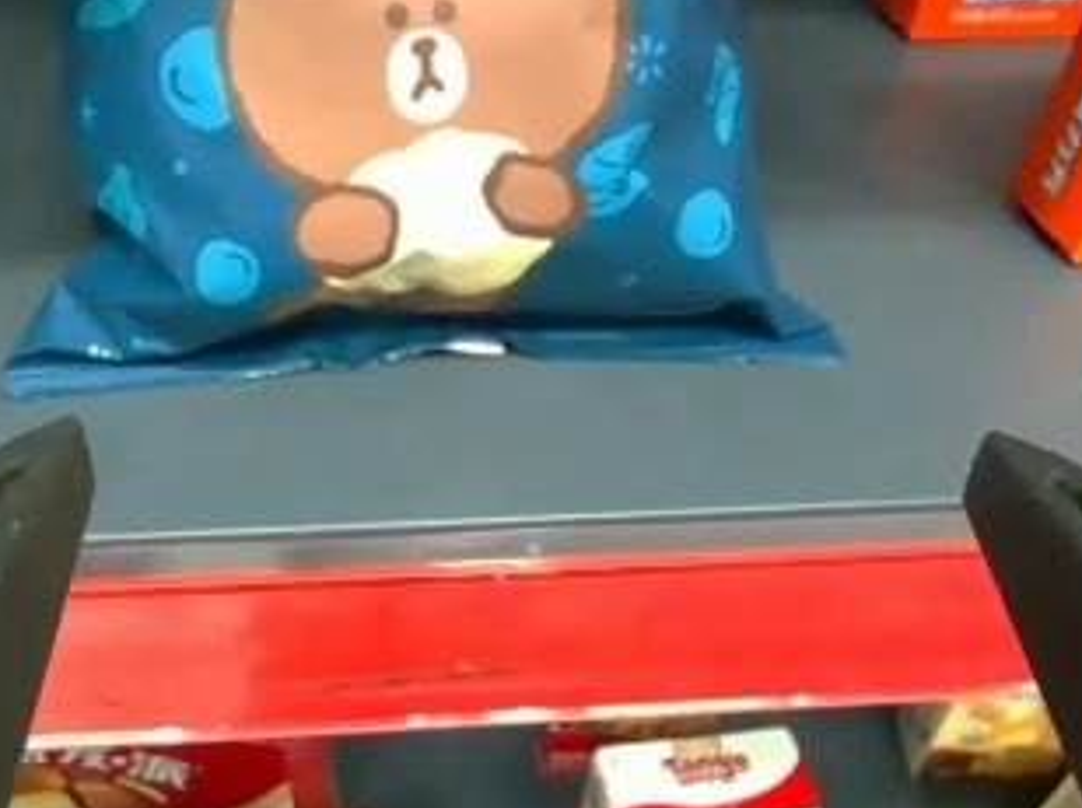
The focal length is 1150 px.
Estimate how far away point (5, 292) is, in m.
0.313
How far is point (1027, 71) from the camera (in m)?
0.422
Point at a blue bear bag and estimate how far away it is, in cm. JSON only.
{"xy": [411, 89], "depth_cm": 24.5}
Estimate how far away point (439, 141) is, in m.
0.249
